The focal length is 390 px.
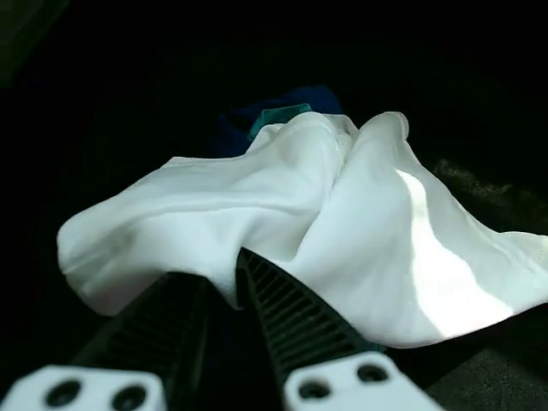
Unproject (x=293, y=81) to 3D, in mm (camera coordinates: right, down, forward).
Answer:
(27, -108, 357)

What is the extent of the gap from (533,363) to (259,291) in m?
0.29

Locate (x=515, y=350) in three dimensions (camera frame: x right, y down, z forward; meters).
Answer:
(0.188, 0.113, 0.292)

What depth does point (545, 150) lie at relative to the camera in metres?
0.32

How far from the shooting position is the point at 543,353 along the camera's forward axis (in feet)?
0.95

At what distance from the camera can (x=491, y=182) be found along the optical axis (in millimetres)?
334

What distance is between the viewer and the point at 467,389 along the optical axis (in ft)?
0.95

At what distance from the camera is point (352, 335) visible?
0.09 meters

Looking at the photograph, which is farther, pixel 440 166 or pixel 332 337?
pixel 440 166

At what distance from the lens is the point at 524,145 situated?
12.96 inches

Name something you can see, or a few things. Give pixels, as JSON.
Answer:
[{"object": "white shirt", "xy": [342, 215]}]

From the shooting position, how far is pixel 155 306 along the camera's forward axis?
10.3cm

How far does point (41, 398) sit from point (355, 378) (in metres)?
0.06

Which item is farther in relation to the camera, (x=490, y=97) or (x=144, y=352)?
(x=490, y=97)

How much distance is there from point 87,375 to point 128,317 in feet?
0.07

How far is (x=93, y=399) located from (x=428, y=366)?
28.7cm

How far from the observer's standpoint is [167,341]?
93 millimetres
